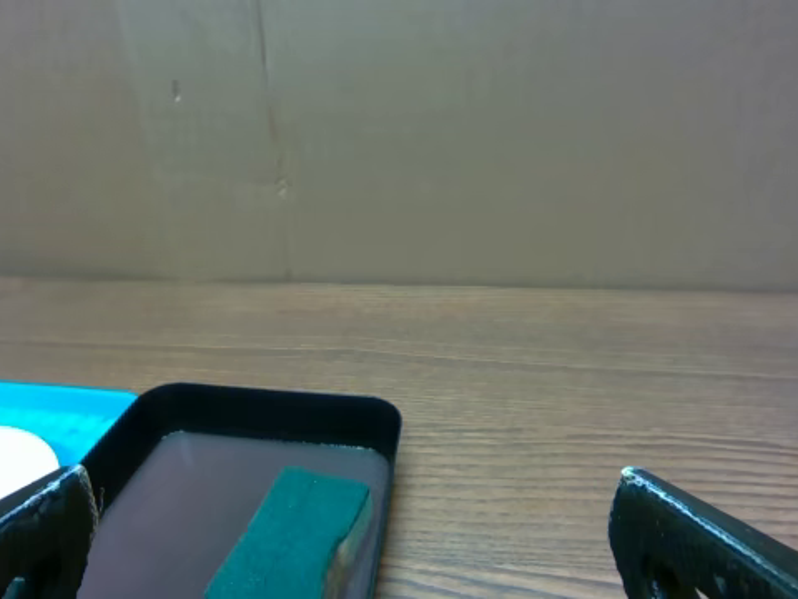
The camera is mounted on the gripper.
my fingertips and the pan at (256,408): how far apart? 12 inches
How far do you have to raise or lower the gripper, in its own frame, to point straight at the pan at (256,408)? Down 6 inches
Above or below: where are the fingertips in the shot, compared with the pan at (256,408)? Below
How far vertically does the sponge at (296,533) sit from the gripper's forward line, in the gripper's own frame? Down 6 inches
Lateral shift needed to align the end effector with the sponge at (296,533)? Left 1 inch
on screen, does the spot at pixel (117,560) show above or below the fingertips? Below
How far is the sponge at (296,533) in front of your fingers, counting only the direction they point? 5 inches
